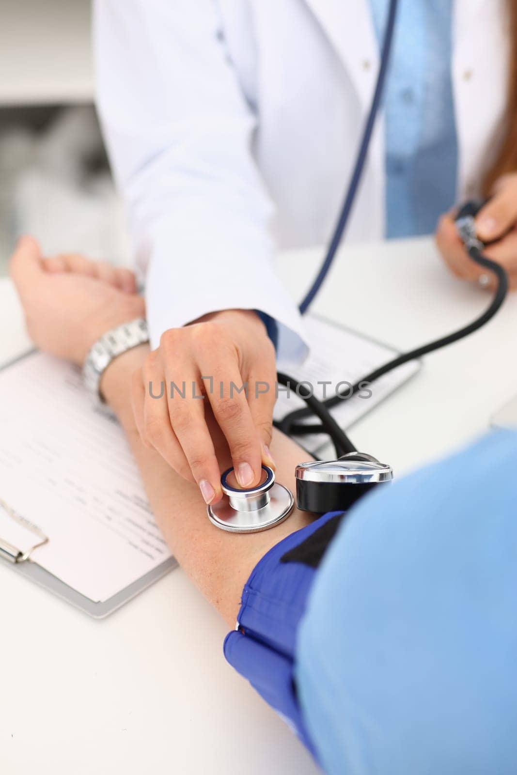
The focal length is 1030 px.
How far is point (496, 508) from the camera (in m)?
0.47
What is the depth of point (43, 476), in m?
0.75
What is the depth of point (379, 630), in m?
0.47
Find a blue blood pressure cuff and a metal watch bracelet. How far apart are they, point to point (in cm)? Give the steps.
Blue blood pressure cuff: at (280, 618), depth ≈ 56.7 cm
Metal watch bracelet: at (112, 352), depth ≈ 81.8 cm
Offset in the image plane ≈ 20.2 cm
Depth offset = 81.8 - 56.7 = 25.1 cm
Total distance = √(offset in the image plane² + depth offset²) = √(20.2² + 25.1²) = 32.2 cm
